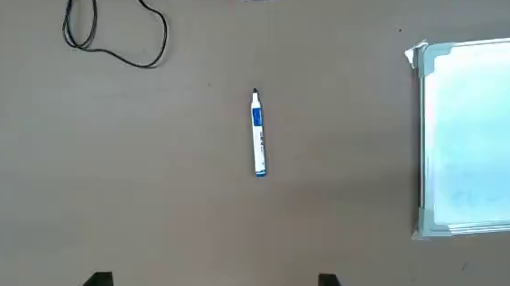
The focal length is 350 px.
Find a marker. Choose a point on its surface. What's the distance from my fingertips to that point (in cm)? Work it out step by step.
Where the fingertips would meet: at (217, 279), depth ~ 15.6 cm
Marker: at (255, 106), depth ~ 53.9 cm
Ahead = object depth - fingertip depth = 53.9 - 15.6 = 38.3 cm
Right of the fingertips ~ 3.8 cm
Down from the fingertips ~ -14.2 cm
Distance = sqrt(ahead**2 + right**2 + down**2) = sqrt(38.3**2 + 3.8**2 + (-14.2)**2) = 41.0 cm
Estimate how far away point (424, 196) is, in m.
0.545
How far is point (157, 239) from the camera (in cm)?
58.9
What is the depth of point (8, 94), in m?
0.565
